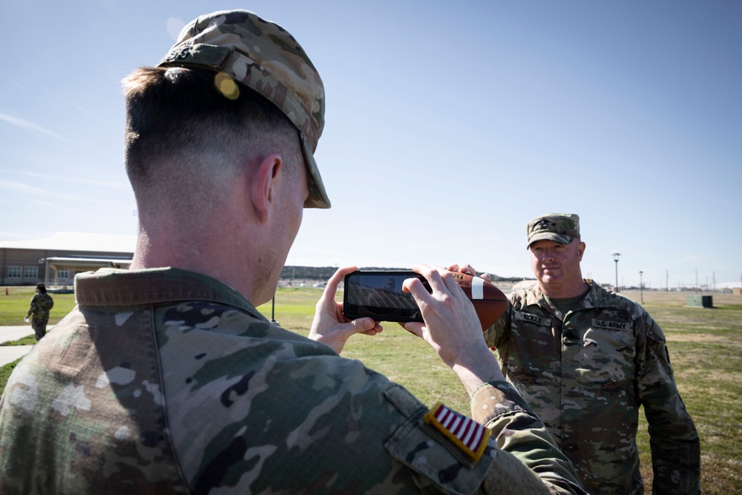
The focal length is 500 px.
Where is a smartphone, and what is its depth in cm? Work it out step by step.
Pixel: (381, 295)
Edges: (343, 292), (430, 291)
Apparent span = √((430 - 343)² + (292 - 291)²) = 87 px
Real span ≈ 13.6 cm
Depth = focal length · real span / apparent span = 500 · 13.6 / 87 = 78.2 cm
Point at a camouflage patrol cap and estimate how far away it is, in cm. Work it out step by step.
Pixel: (260, 73)
Edges: (203, 15), (329, 205)
Apparent span = √((329 - 203)² + (205 - 15)²) = 228 px
Real span ≈ 24.7 cm
Depth = focal length · real span / apparent span = 500 · 24.7 / 228 = 54.2 cm
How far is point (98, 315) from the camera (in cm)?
43.4
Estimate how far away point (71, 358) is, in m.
0.42
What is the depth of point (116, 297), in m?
0.43
